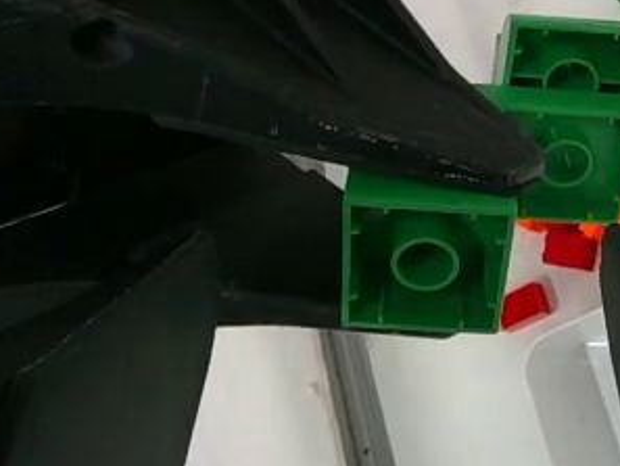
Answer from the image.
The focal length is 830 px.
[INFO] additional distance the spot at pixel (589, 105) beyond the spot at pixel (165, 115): 25 mm
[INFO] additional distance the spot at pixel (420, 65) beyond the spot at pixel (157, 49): 24 mm
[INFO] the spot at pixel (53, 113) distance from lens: 176 mm
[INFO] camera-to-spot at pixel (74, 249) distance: 179 mm
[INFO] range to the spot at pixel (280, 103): 142 mm
